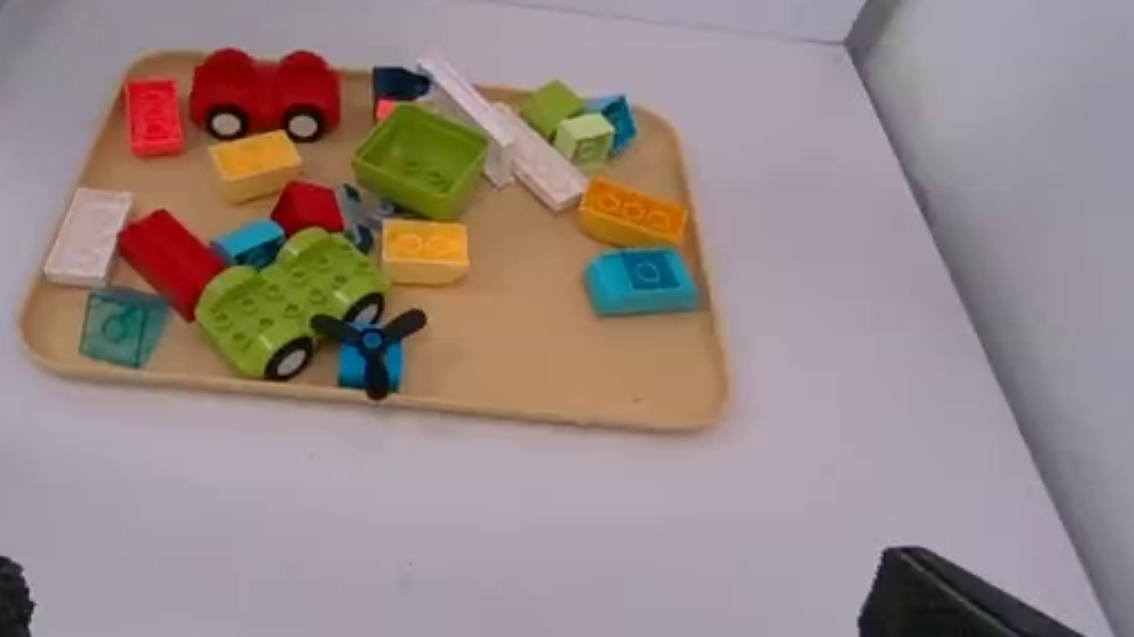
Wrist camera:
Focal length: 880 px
**Question:** Tracing a straight line with your finger from the blue block at [631, 280] toward the yellow block at [423, 253], do you move right or left?
**Answer:** Left

**Question:** Suppose the blue block at [631, 280] and the yellow block at [423, 253] swapped spots. In the image, which side of the blue block at [631, 280] would the yellow block at [423, 253] then be on: left or right?
**Answer:** Right

